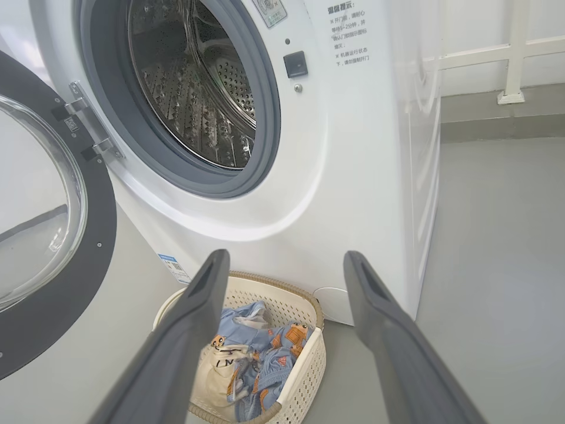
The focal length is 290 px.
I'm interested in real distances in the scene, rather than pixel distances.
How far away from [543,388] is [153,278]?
0.930 m

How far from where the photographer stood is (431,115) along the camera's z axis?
488 mm

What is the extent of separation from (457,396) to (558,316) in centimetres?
60.5

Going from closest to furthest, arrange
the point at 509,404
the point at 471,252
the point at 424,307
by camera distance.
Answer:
1. the point at 509,404
2. the point at 424,307
3. the point at 471,252

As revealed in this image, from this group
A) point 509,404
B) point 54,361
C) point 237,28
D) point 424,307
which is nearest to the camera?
point 237,28

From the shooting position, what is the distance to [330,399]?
1.507 ft

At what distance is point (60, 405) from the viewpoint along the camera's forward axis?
59.2 cm

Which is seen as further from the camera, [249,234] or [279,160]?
[249,234]

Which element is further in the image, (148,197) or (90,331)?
(90,331)

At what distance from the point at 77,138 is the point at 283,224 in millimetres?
374

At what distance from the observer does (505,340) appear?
45.8 cm

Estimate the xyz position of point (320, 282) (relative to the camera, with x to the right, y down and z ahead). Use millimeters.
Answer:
(63, 119, 485)

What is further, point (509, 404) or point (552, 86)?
point (552, 86)

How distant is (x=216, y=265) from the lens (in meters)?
0.094

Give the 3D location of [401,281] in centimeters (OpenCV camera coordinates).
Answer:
(16.6, 9.7, 40.1)

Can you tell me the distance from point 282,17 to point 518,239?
64.8 centimetres

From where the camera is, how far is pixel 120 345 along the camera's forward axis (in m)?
0.690

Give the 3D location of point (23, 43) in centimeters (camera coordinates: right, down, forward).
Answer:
(-41.2, -26.8, 45.2)

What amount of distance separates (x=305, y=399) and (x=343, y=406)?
0.254ft

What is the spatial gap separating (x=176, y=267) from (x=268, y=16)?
602 mm

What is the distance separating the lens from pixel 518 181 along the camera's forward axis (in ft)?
2.507

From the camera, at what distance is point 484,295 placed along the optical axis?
533mm

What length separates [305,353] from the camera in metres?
0.370
